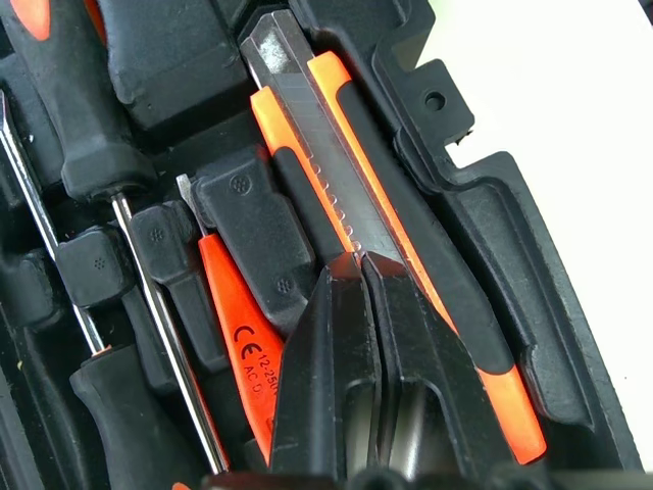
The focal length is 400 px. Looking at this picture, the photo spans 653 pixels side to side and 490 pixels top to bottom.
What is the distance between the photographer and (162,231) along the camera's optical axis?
10.6 centimetres

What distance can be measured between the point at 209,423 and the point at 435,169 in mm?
88

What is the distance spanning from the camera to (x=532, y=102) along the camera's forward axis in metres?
0.11

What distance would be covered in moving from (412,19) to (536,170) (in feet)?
0.17

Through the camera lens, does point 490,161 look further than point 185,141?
No

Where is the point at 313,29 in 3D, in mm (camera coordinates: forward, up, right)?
(108, 59, -3)

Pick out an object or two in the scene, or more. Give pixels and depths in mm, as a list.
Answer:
- black-and-orange utility knife (347, 173): 108 mm

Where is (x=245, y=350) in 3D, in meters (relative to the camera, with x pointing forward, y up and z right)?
(0.105, -0.027, -0.021)

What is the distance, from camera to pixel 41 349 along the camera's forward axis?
111mm

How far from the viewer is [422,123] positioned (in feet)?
0.32

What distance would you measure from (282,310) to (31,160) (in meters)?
0.09

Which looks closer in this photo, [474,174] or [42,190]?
[474,174]

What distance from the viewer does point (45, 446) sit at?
105mm

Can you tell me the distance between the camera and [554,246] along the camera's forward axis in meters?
0.09

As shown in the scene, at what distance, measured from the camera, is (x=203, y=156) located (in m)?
0.12

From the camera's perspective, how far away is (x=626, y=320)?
0.10 meters

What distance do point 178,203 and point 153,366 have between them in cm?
4.5
